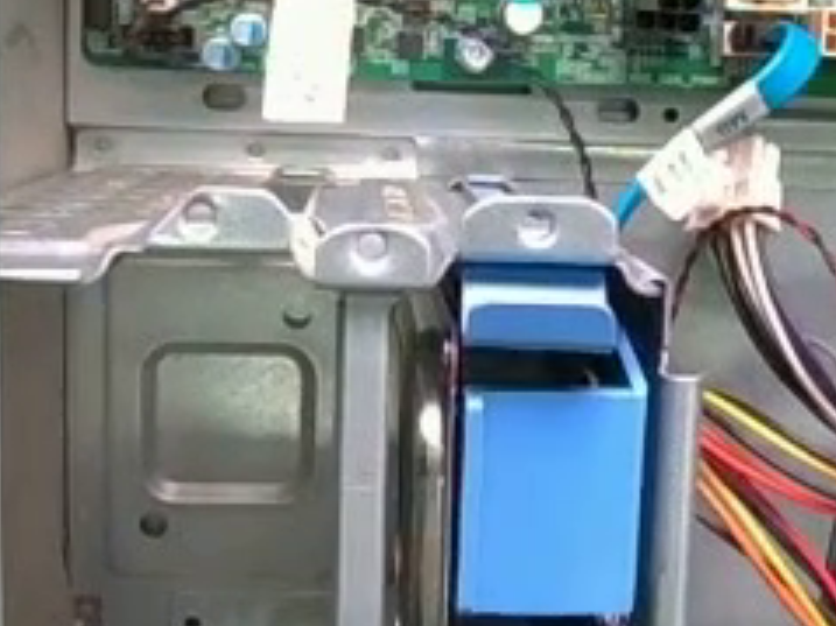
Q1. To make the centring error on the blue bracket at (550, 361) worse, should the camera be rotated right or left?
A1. left

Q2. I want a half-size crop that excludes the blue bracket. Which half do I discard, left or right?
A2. right

